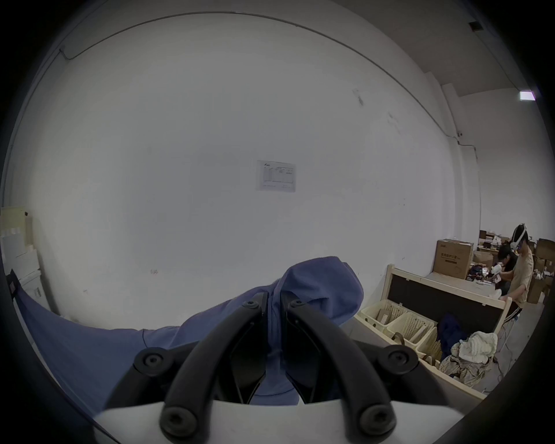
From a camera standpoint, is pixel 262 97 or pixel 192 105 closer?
pixel 192 105

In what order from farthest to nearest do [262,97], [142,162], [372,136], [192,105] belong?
[372,136] > [262,97] > [192,105] > [142,162]

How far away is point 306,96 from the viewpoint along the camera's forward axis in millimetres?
870

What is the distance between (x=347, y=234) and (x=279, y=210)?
533 millimetres

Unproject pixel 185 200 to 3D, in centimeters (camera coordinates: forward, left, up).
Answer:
(70.1, 44.1, 10.7)

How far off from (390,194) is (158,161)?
1.68 meters

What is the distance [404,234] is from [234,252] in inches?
63.29

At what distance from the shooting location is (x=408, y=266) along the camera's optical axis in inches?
58.09

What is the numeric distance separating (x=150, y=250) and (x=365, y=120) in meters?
1.65

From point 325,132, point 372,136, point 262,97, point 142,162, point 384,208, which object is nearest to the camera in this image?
point 142,162

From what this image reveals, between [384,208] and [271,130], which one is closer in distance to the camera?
[271,130]

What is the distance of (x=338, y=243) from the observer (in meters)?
1.06

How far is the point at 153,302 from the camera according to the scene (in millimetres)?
646

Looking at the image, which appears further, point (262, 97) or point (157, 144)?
point (262, 97)

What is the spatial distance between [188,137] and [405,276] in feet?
5.86

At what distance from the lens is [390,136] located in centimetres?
110.0

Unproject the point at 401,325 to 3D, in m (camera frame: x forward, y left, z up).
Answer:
(0.874, -0.973, -0.811)

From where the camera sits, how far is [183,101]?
62.8 cm

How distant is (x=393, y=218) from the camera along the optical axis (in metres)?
1.26

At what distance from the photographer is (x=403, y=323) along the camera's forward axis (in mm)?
889

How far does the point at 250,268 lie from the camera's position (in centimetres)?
84.7

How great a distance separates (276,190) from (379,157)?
0.93 metres

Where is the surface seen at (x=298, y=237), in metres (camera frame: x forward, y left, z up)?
(0.941, -0.119, -0.084)
